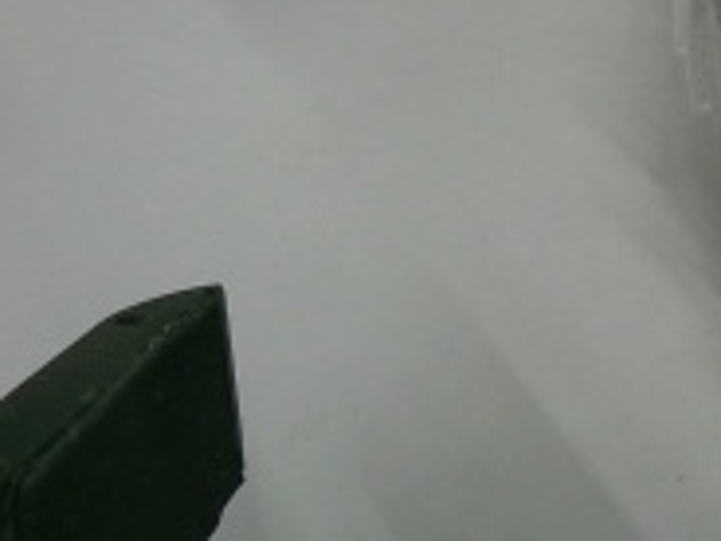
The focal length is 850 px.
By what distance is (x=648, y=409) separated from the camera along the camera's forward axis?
11.7cm

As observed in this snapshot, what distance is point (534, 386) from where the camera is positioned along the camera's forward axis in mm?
124

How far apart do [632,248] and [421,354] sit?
0.04m

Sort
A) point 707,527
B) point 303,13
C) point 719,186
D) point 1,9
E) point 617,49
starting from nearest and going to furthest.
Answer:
point 707,527
point 719,186
point 617,49
point 303,13
point 1,9

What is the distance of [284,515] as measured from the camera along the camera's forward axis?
12.5 cm

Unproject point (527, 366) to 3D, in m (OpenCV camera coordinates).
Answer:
(0.025, 0.015, 0.126)

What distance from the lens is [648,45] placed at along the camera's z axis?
15.3 centimetres

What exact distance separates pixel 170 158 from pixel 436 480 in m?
0.08

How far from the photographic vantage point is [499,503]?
117mm

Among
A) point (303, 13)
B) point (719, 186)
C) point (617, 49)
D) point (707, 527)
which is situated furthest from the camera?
point (303, 13)

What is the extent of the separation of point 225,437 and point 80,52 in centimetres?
12.3

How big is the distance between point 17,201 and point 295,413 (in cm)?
7.3

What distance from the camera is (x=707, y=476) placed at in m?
0.11

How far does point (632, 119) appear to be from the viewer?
0.477ft

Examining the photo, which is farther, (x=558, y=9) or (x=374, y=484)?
(x=558, y=9)

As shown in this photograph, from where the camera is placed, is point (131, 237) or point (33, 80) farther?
point (33, 80)

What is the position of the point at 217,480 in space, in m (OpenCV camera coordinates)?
(-0.014, 0.022, 0.092)

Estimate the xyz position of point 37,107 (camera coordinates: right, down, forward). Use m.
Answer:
(-0.062, -0.032, 0.185)

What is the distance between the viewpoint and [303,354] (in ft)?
0.45

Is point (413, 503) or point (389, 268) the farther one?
point (389, 268)

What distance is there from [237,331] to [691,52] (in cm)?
9.4

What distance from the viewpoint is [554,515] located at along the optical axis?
114 millimetres

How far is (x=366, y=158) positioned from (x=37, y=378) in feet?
0.29
